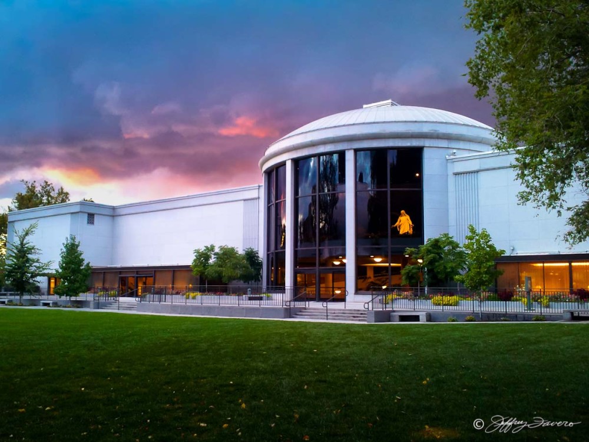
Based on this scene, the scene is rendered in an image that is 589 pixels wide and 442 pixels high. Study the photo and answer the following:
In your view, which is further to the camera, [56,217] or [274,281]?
[56,217]

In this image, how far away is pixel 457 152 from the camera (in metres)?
38.8

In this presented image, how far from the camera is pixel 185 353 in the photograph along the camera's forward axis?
14430 mm

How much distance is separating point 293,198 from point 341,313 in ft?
47.9

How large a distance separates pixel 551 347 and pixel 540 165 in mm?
4894

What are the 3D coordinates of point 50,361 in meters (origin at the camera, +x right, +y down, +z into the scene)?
(-5.82, 3.35, 12.96)

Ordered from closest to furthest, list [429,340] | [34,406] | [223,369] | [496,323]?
1. [34,406]
2. [223,369]
3. [429,340]
4. [496,323]

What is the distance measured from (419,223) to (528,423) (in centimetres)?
3015

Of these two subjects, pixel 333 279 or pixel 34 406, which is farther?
pixel 333 279

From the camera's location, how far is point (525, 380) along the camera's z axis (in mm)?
10680

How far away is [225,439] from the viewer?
7496 mm

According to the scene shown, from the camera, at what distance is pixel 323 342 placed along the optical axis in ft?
54.9

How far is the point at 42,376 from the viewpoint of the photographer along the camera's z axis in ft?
37.0

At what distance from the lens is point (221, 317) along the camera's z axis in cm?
2886

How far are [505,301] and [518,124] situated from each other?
15.8 meters

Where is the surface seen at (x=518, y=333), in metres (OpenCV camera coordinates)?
(7.31, 3.67, 17.80)

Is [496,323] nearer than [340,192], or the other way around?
[496,323]

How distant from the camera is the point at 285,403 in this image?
30.6 ft

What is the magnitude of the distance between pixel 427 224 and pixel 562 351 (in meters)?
23.9

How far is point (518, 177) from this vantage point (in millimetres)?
14953

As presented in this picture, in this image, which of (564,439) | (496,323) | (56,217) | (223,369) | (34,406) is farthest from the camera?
(56,217)

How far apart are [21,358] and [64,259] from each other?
1358 inches

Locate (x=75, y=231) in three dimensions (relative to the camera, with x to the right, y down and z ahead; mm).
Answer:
(-24729, 1228, 61312)
